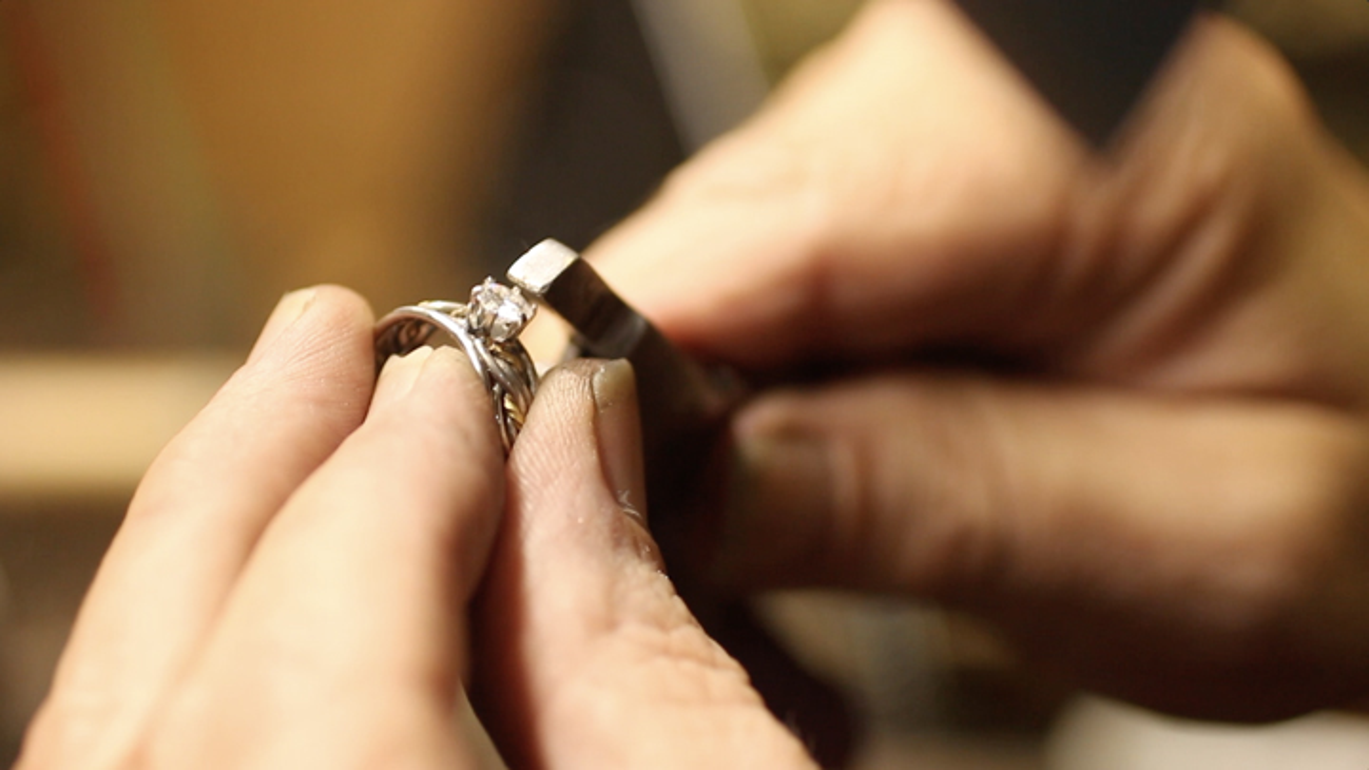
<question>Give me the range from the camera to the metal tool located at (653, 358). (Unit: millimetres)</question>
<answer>~153 millimetres</answer>
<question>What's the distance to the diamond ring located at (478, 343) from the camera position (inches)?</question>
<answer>~5.3 inches</answer>
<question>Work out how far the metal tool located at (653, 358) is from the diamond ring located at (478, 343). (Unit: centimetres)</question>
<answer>~2.4 centimetres</answer>
